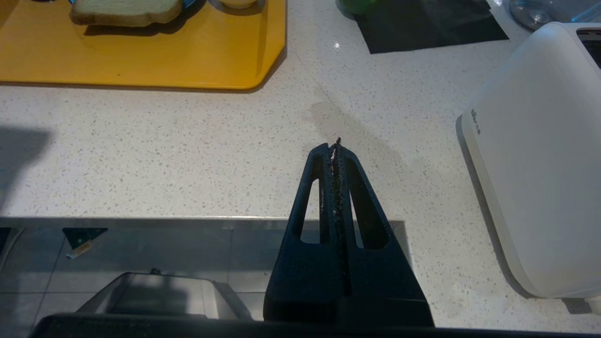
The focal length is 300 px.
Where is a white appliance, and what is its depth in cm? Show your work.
Position in the image: (531, 120)
Edges: (531, 35), (531, 293)
Size in the image = 293 - 35 = 258 px
True size ≈ 24.2 cm
Distance from the camera = focal length · true size / size in the image = 300 · 24.2 / 258 = 28.1 cm
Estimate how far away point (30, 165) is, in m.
0.334
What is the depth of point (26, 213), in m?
0.310
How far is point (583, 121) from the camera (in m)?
0.231
